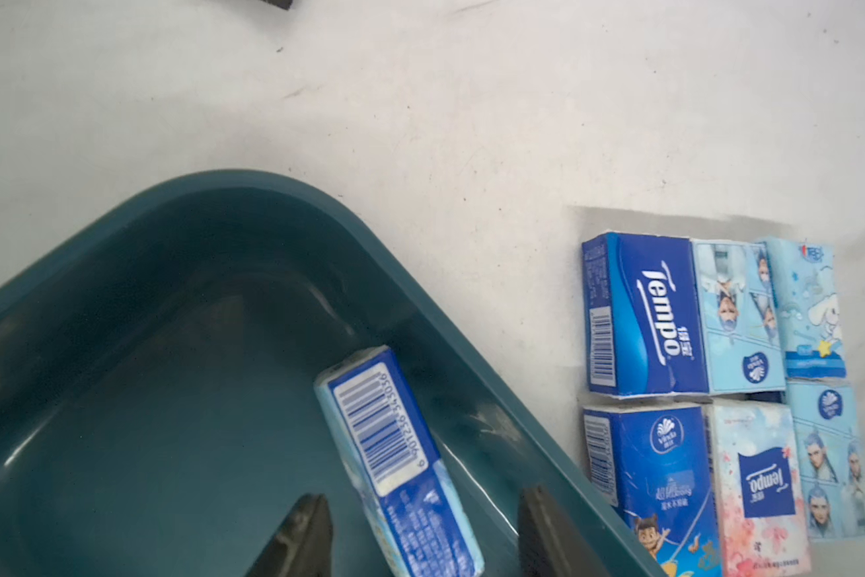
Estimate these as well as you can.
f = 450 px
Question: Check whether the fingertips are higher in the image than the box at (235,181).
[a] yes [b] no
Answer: b

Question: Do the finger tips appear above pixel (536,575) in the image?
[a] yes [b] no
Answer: a

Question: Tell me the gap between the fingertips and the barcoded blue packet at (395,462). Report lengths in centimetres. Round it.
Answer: 5 centimetres

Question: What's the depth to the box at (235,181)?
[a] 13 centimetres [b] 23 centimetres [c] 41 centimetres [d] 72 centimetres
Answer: a

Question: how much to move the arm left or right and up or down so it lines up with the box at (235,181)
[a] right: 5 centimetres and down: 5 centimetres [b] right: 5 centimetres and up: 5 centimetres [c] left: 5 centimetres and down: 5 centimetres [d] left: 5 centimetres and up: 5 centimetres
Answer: d

